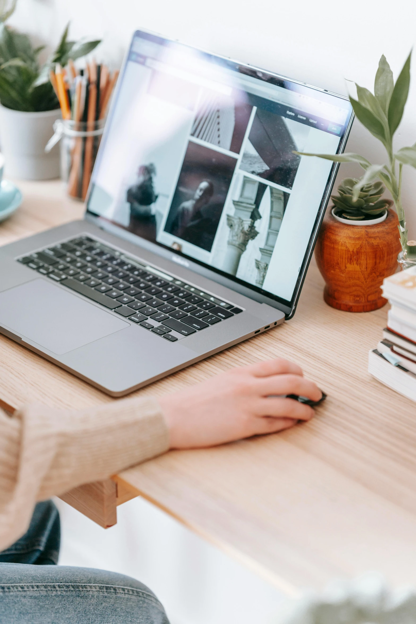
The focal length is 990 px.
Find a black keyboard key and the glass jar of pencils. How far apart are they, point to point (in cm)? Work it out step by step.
Black keyboard key: pixel (91, 294), depth ≈ 108.2 cm
Glass jar of pencils: pixel (78, 153), depth ≈ 131.8 cm
Gap across the image ≈ 19.7 cm
Depth gap = 131.8 − 108.2 = 23.6 cm
Straight-line distance = √(gap across the image² + depth gap²) = √(19.7² + 23.6²) = 30.7 cm
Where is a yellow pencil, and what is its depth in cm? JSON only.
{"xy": [62, 93], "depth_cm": 128.4}
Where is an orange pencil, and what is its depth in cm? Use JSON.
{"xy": [90, 128], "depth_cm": 130.6}
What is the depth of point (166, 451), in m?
0.903
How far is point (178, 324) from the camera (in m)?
1.034
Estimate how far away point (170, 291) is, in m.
1.090
